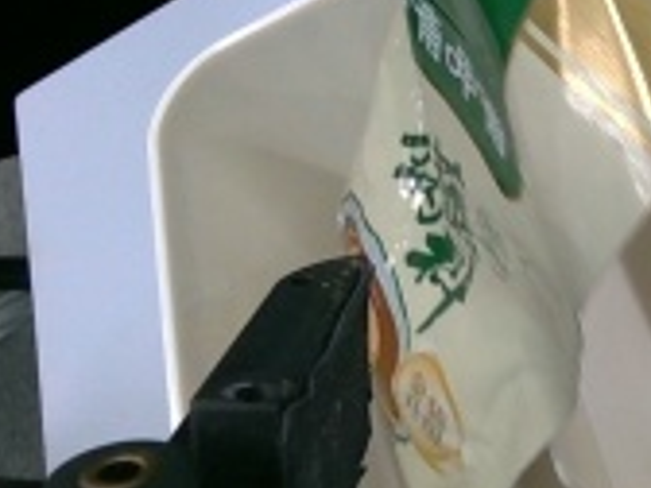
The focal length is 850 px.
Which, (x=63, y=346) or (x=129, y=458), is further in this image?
(x=63, y=346)

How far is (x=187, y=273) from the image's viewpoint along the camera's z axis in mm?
211

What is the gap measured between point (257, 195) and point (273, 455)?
183 millimetres

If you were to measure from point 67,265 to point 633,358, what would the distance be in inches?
9.35

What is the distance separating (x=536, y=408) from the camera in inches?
6.08

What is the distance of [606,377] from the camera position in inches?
9.06

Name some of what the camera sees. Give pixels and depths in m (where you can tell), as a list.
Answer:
- pouch (463, 273)
- tray (160, 180): 0.222 m

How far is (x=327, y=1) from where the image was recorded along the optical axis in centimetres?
22.2

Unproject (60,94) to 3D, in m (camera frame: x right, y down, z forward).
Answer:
(-0.121, -0.070, 0.427)

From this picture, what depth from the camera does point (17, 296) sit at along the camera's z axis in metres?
1.444

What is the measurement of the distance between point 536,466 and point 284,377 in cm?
17.3

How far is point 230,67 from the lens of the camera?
0.233 m

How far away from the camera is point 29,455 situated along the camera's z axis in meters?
1.284

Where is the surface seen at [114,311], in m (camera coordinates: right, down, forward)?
(-0.079, 0.026, 0.344)

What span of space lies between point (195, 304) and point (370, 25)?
0.087 meters

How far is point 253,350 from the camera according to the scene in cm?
8.2

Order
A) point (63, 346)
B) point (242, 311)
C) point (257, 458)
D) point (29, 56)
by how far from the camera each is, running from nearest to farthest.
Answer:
point (257, 458) → point (242, 311) → point (63, 346) → point (29, 56)

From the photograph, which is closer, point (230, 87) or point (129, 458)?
point (129, 458)
